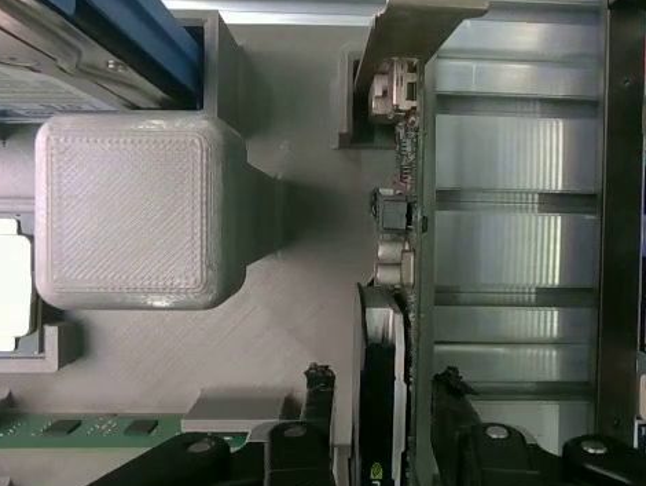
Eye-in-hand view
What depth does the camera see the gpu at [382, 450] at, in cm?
approximately 14.5 centimetres
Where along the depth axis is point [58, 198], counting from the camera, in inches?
approximately 3.1 inches
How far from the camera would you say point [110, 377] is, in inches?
approximately 8.9 inches
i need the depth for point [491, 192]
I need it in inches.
approximately 8.7 inches
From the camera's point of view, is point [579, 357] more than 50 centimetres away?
no
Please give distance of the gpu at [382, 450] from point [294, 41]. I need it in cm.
approximately 15.5 centimetres
